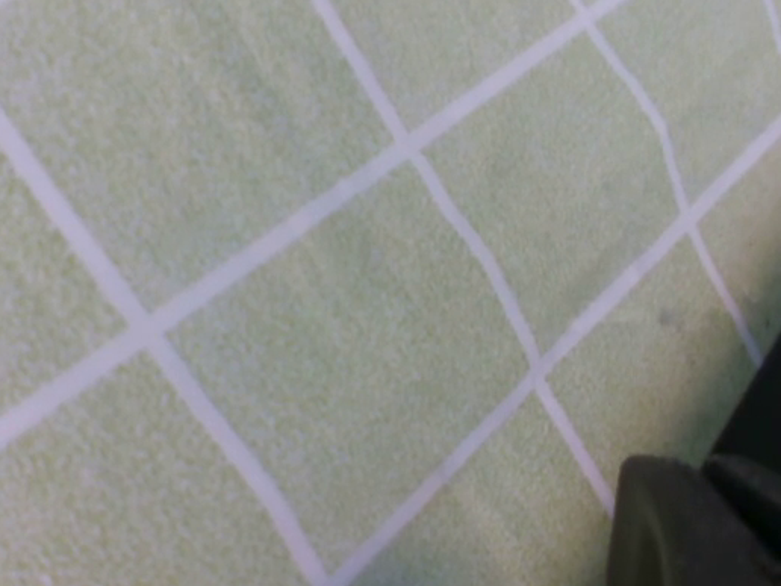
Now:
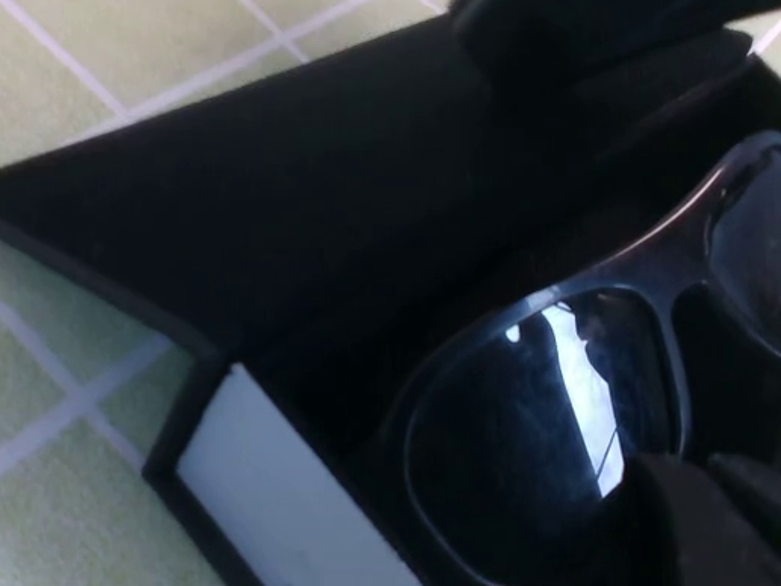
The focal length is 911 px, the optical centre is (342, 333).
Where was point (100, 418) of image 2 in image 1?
out of view
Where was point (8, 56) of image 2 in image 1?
[277, 33]
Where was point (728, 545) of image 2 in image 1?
on the gripper
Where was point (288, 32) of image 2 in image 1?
[592, 9]
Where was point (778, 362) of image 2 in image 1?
out of view
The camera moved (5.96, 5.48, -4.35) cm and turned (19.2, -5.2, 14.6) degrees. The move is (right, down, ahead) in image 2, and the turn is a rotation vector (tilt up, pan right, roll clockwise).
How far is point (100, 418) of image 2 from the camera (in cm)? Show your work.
Same point in image 1: out of view, so can't triangulate
Estimated depth ≈ 13.8 cm
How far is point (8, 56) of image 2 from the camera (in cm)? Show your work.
Same point in image 1: (277, 33)
Lens distortion: small
Corrected for the turn = (277, 33) rotated by (-19.2, 5.2, -14.6) degrees = (329, 360)
Parallax in x = 329 - 8 = 321 px
Pixels from centre = 329 - 342 = -13 px
Depth = (focal length * move right - pixels from centre * move ahead) / parallax = (911 * 5.96 - (-13) * (-4.35)) / 321 = (5429.56 - 56.55) / 321 = 5373.01 / 321 = 16.7 cm
